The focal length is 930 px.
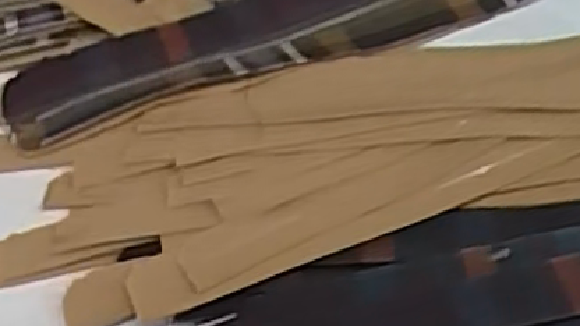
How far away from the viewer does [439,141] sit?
0.352 meters

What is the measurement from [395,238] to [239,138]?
0.256ft

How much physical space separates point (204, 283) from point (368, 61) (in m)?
0.139

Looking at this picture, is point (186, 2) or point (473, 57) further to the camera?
point (186, 2)

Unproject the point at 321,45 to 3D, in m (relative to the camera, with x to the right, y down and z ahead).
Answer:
(0.014, -0.052, 0.412)

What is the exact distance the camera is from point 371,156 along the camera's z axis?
350 mm

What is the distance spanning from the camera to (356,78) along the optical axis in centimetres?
38.9

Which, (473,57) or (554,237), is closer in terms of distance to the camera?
(554,237)

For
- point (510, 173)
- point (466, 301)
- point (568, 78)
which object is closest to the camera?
point (466, 301)

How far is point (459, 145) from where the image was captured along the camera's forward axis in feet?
1.142

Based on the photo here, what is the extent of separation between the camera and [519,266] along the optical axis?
308mm

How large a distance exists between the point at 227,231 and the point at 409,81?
4.21 inches

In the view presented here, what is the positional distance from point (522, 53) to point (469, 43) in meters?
0.032

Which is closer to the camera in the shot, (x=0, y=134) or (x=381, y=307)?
(x=381, y=307)

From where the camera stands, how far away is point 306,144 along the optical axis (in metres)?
0.359

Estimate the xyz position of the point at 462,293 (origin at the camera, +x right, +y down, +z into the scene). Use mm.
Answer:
(57, 43, 303)

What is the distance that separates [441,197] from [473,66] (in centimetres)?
8.1

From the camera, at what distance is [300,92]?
1.259ft

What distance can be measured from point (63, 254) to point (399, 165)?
12.5cm

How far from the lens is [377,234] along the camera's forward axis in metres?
0.326

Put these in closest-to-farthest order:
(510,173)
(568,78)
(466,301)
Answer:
(466,301), (510,173), (568,78)

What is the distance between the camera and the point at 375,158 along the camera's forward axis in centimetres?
35.0

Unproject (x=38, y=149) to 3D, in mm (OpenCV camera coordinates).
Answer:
(-100, -5, 380)
